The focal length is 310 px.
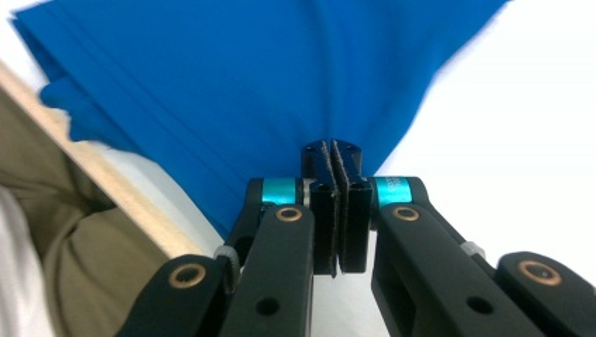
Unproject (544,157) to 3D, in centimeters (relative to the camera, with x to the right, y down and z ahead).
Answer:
(14.4, -0.6, 17.6)

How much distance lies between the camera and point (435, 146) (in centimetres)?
18.2

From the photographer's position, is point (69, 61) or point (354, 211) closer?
point (354, 211)

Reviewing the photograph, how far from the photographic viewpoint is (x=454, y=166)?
0.179 metres

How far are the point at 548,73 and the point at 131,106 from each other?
253mm

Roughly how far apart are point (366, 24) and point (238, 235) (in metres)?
0.174

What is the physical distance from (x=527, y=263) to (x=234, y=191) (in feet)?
0.451

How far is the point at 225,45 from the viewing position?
0.640 ft

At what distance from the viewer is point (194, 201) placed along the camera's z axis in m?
0.170

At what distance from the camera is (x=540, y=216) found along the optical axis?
17.0 cm

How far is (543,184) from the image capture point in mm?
174

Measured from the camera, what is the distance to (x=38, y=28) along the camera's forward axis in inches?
7.71

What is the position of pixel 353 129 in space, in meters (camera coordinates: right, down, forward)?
(0.031, -0.021, 0.167)

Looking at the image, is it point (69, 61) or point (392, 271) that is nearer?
point (392, 271)

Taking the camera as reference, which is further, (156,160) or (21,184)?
(21,184)

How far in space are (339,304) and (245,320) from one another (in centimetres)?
13.0

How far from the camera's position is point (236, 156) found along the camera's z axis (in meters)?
0.177

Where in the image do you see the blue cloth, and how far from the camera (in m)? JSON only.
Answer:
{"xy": [246, 84], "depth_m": 0.181}
